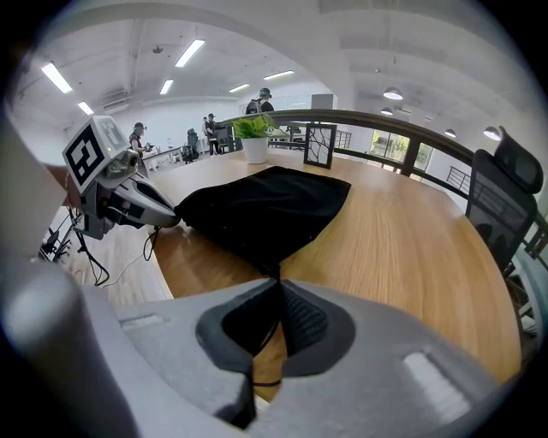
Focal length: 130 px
Which one's further back, the point at (277, 208) or the point at (279, 178)?
Answer: the point at (279, 178)
In the actual world, the point at (277, 208) is how far from the point at (187, 277)?
Answer: 0.147 m
Which one's nearer, the point at (221, 297) or the point at (190, 316)?
Answer: the point at (190, 316)
How far does the point at (331, 183) lie from the point of view of this shot?
Answer: 0.297 m
How far is the point at (257, 272) from me, looking through this camera?
Answer: 0.131 m
Along the viewing direction, how far away is the point at (187, 277)?
Answer: 0.117 m
